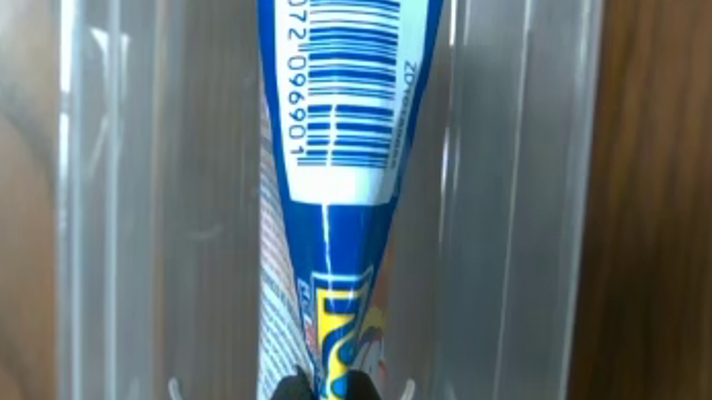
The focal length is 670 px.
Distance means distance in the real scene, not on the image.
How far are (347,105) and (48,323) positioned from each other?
0.22 metres

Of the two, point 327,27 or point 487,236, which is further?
point 487,236

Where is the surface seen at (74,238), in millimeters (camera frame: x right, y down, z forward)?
(-109, 15, 253)

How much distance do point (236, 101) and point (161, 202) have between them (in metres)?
0.05

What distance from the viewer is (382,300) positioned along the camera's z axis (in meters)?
0.28

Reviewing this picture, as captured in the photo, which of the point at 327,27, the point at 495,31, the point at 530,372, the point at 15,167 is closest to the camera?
the point at 327,27

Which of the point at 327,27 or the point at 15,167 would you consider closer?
the point at 327,27

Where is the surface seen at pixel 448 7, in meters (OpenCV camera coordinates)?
(0.036, -0.076, 0.262)

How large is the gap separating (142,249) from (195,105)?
0.06m

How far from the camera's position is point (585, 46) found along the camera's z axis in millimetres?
272

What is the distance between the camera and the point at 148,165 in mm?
253

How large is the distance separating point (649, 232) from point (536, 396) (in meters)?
0.09

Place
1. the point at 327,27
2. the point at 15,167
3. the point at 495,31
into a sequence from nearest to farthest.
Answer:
the point at 327,27 → the point at 15,167 → the point at 495,31

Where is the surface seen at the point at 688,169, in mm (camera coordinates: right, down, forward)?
(140, -13, 287)

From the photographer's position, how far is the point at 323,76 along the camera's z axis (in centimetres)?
7.6

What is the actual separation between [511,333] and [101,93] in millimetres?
193

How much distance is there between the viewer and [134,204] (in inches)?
10.03

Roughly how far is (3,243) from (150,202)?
0.192 ft

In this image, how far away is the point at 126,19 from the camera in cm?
24.4

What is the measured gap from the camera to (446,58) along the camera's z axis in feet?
0.87

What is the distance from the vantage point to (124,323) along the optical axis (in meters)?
0.26

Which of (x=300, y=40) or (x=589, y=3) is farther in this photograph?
(x=589, y=3)

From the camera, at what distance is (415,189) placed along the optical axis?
0.27 meters
